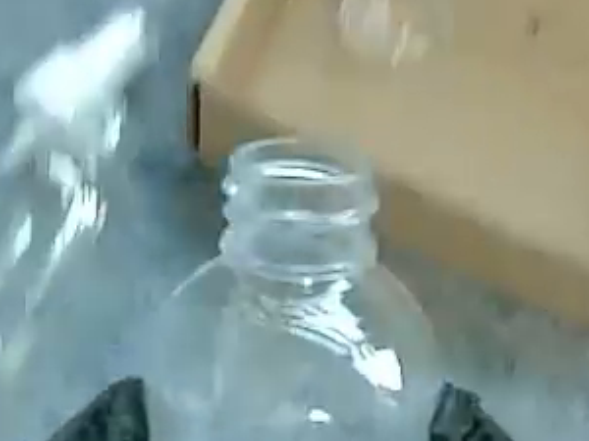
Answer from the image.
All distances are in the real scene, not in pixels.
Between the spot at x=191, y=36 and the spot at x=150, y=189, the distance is 2 inches.
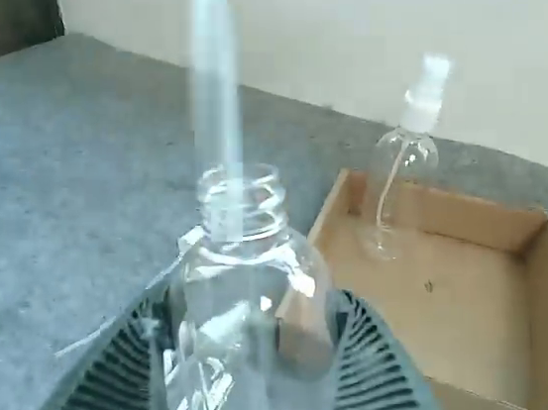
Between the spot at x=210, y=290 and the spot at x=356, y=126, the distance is 16 inches.
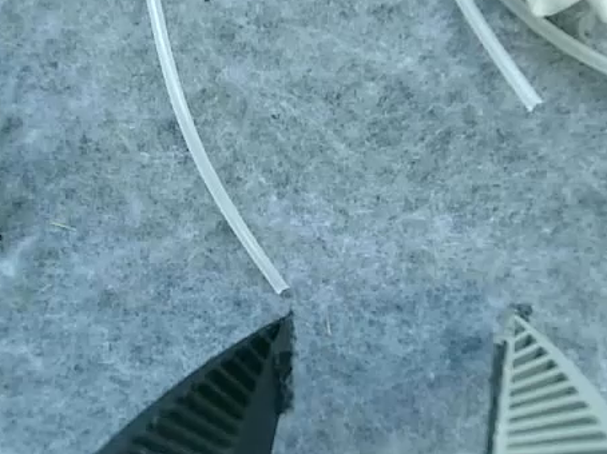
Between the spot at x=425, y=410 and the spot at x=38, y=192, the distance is 4 inches.
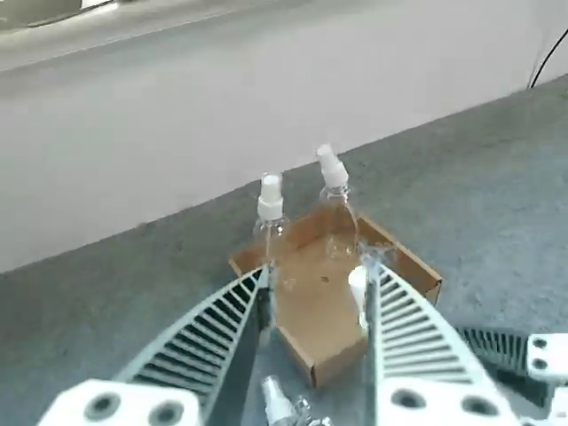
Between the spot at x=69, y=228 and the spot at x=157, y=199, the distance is 4 inches.
